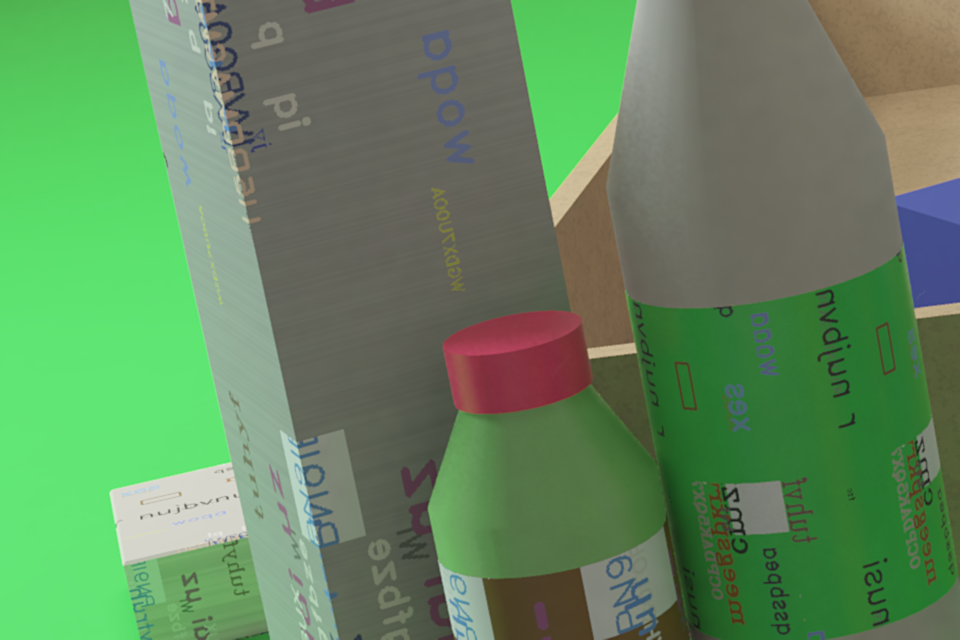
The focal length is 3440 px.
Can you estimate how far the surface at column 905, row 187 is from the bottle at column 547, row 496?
56.2 cm
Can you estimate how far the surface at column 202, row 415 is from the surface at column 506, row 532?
44.3 cm
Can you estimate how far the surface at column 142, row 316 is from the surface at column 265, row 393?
54.2 cm
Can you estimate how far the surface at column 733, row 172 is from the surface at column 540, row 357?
5.6 cm
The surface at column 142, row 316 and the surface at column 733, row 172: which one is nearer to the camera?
the surface at column 733, row 172
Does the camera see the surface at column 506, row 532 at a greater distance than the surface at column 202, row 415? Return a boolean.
false
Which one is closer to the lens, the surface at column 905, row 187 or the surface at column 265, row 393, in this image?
the surface at column 265, row 393
